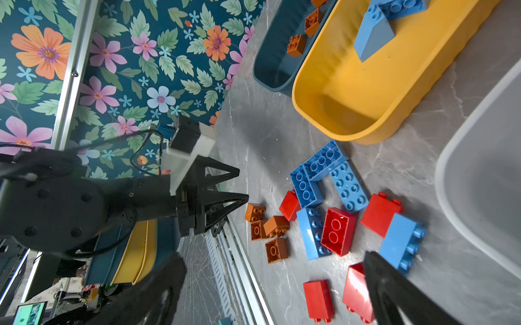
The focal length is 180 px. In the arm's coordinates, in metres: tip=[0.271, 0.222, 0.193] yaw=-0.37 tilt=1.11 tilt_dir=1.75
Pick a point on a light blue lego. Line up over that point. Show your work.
Light blue lego: pixel (308, 215)
Going straight down, the gripper lands at: (386, 252)
Offset right in the picture ≈ -0.082 m
Offset up in the picture ≈ 0.042 m
Picture right, in the arm's axes = (cos(yaw), sin(yaw)) = (cos(-0.37), sin(-0.37)) = (0.932, -0.362)
Picture up, in the arm's axes = (-sin(yaw), cos(yaw)) = (0.362, 0.932)
Move = offset right × picture right + offset up × picture up = -0.082 × (0.932, -0.362) + 0.042 × (0.362, 0.932) = (-0.061, 0.069) m
Target = tip + move = (0.271, 0.222) + (-0.061, 0.069) = (0.210, 0.291) m
Length of the move = √((-0.061)² + 0.069²) = 0.092 m
Lined up already (within 0.02 m)? 0.092 ≥ 0.02, so no
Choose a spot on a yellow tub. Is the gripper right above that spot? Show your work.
Yellow tub: pixel (355, 98)
Going straight down, the gripper lands at: (386, 252)
Offset right in the picture ≈ 0.006 m, after correcting for the viewing angle (in raw pixels, the point is left of the landing spot)
Offset up in the picture ≈ 0.198 m
Picture right, in the arm's axes = (cos(yaw), sin(yaw)) = (cos(-0.37), sin(-0.37)) = (0.932, -0.362)
Picture up, in the arm's axes = (-sin(yaw), cos(yaw)) = (0.362, 0.932)
Move = offset right × picture right + offset up × picture up = 0.006 × (0.932, -0.362) + 0.198 × (0.362, 0.932) = (0.077, 0.182) m
Target = tip + move = (0.271, 0.222) + (0.077, 0.182) = (0.348, 0.404) m
Length of the move = √(0.077² + 0.182²) = 0.198 m
Lined up (within 0.02 m)? 0.198 ≥ 0.02, so no
